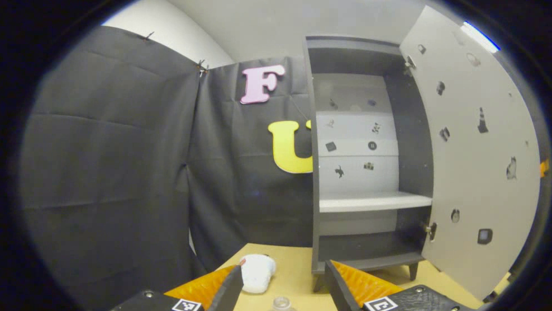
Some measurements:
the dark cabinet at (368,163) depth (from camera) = 0.677 m.
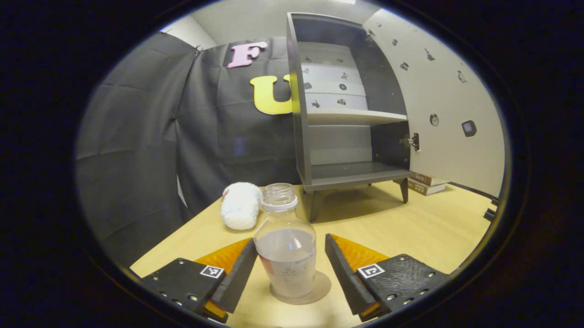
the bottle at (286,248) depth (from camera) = 0.103 m.
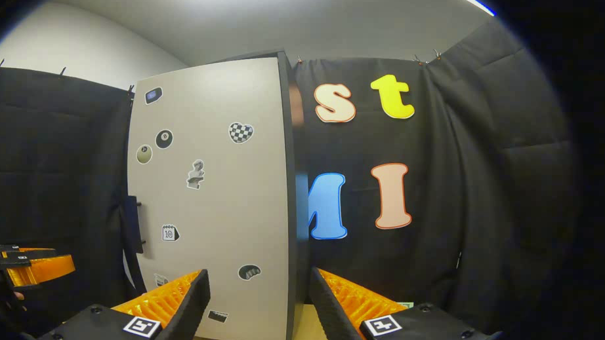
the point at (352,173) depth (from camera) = 0.859 m.
